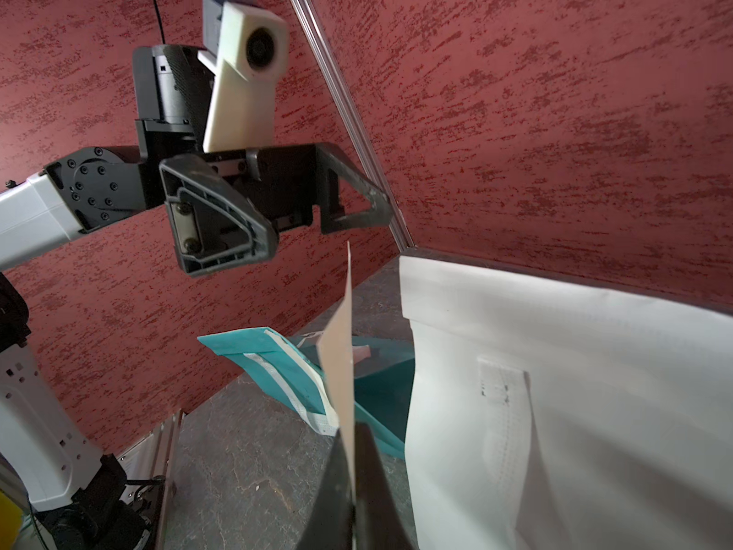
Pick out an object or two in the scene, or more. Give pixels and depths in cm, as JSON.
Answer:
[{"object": "large white bag", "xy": [579, 404], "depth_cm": 14.4}]

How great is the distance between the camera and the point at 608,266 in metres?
0.484

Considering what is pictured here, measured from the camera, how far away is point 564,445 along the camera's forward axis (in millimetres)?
153

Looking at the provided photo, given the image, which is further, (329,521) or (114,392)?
(114,392)

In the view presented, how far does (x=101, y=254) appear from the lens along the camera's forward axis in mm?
613

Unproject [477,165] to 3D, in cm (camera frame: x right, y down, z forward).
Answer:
(20.0, -18.6, 57.3)

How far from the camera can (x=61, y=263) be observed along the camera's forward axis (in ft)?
1.917

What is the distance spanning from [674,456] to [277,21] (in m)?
0.261

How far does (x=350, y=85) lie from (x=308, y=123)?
0.434 feet

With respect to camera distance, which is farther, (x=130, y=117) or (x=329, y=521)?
(x=130, y=117)

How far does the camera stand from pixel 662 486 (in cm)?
12.3

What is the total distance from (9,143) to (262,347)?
653 millimetres

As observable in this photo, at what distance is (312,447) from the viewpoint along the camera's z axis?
0.467 m

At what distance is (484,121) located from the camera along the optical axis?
0.508 metres

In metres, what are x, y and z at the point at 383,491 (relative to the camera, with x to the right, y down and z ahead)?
(0.004, 0.045, 0.069)

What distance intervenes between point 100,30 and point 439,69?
646 mm

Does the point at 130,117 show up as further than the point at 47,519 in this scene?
Yes

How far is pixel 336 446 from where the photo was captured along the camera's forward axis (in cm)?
8.3
